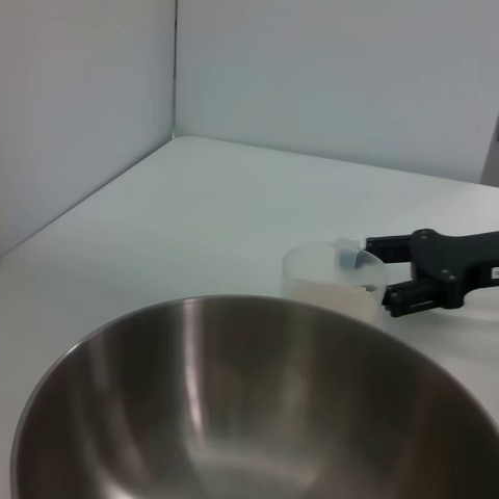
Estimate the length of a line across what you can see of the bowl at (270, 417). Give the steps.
Actual size ≈ 22.0 cm
Edges: (30, 397), (473, 397)
Size in pixels = 473 - 30 = 443 px
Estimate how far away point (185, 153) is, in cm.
82.8
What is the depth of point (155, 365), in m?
0.377
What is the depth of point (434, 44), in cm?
70.7
